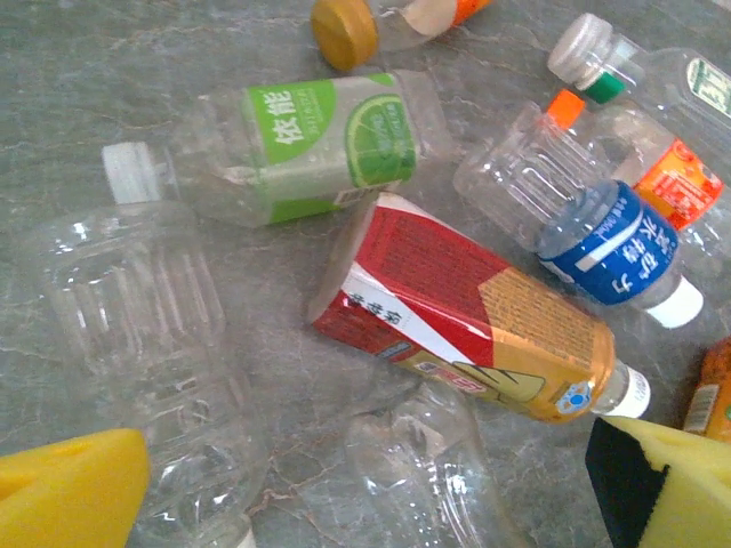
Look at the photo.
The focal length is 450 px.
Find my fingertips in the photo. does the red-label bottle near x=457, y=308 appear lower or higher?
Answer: Higher.
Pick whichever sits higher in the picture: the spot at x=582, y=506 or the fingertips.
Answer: The fingertips.
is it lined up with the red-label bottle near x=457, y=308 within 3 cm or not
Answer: Nope.
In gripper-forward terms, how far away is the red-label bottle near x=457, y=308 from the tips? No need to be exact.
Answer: About 0.10 m.
